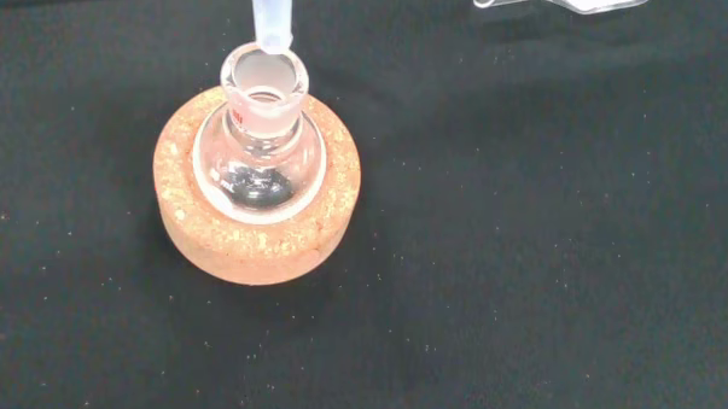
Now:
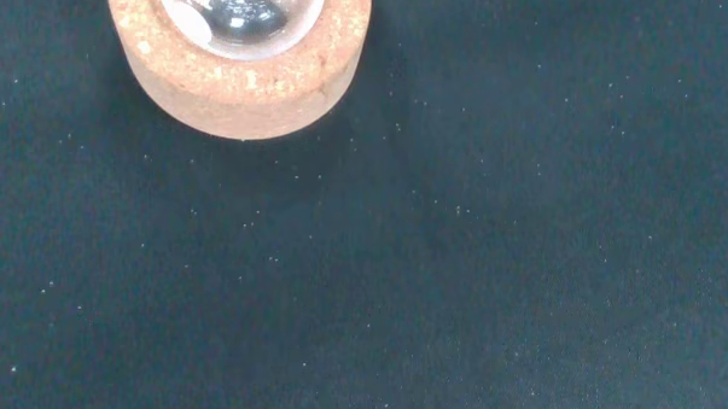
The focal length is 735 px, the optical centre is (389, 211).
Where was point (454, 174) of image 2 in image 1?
[424, 317]
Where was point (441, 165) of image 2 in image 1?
[413, 309]
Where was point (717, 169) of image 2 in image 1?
[644, 319]
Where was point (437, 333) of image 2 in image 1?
out of view
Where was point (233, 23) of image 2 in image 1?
[251, 195]
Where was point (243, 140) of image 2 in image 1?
[251, 285]
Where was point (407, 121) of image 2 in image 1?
[387, 271]
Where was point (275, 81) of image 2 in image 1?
[281, 242]
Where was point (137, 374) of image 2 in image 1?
out of view
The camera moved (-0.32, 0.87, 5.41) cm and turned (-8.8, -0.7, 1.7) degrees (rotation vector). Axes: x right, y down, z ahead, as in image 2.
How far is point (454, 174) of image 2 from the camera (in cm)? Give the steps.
Same point in image 1: (424, 317)
Lens distortion: small
With the camera's turn undone = (424, 317) rotated by (8.8, 0.7, -1.7) degrees = (434, 202)
Disparity in y = 202 − 174 = 28 px
Pixels from centre = 202 − 211 = -9 px
Depth = (focal length × move down − pixels from centre × move ahead) / disparity = (735 × 0.87 − (-9) × 5.41) / 28 = (639.45 − (-48.69)) / 28 = 688.14 / 28 = 24.6 cm
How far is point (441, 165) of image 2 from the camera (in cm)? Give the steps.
Same point in image 1: (413, 309)
Lens distortion: small
With the camera's turn undone = (413, 309) rotated by (8.8, 0.7, -1.7) degrees = (423, 195)
Disparity in y = 195 − 165 = 30 px
Pixels from centre = 195 − 211 = -16 px
Depth = (focal length × move down − pixels from centre × move ahead) / disparity = (735 × 0.87 − (-16) × 5.41) / 30 = (639.45 − (-86.56)) / 30 = 726.01 / 30 = 24.2 cm
